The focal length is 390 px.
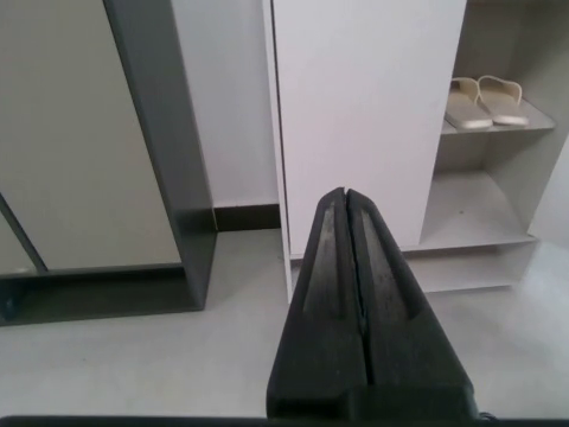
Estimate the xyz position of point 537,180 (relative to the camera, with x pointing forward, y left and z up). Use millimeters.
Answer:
(596, -405, 53)

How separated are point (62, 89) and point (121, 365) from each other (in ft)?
1.405

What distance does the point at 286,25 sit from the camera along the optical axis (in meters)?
0.421

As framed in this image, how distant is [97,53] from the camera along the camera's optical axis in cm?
43.3

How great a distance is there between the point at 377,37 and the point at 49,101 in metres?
0.380

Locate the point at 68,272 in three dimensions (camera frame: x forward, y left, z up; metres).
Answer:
(0.635, 0.339, -0.092)

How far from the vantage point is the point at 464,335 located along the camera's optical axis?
644 millimetres

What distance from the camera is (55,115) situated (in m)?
0.476

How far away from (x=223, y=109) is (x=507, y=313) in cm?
63.3

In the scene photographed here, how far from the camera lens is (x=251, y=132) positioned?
75.3cm

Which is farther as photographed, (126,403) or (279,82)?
(126,403)

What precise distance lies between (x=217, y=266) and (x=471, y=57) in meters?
0.617

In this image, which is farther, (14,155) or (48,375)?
(48,375)

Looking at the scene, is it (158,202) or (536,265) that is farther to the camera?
(536,265)

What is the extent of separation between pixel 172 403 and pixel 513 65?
31.37 inches

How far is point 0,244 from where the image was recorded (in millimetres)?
596

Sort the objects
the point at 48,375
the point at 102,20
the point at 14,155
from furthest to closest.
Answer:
1. the point at 48,375
2. the point at 14,155
3. the point at 102,20

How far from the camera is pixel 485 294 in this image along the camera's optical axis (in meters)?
0.697

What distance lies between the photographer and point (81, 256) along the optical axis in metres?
0.612

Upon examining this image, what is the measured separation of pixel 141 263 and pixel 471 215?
57.1 cm

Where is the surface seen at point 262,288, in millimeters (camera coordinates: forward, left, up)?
(744, 41, -143)

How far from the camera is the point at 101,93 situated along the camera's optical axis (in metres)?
0.460

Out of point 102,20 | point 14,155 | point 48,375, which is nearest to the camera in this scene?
point 102,20
